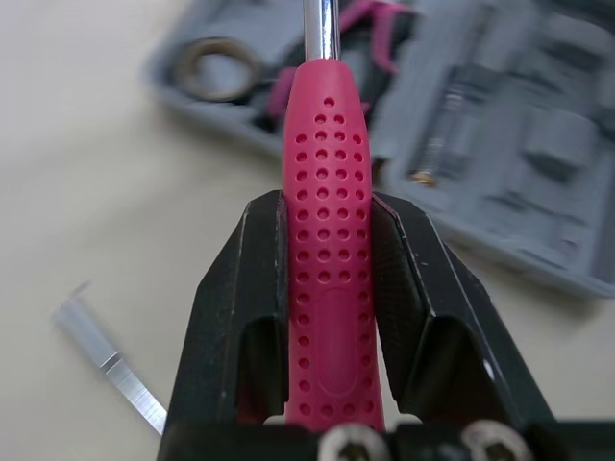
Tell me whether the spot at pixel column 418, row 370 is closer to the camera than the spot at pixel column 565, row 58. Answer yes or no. Yes
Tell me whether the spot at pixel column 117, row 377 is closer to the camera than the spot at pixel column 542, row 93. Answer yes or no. Yes
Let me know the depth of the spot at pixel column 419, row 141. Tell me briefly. About 0.207 m.
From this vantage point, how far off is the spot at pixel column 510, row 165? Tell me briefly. 0.205 m from the camera.
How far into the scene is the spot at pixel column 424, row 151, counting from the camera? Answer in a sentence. It's roughly 0.204 m from the lens.
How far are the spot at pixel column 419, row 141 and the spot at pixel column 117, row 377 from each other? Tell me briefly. ~0.192 m
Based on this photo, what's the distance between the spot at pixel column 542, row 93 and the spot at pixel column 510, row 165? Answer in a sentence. That's roughly 0.057 m.
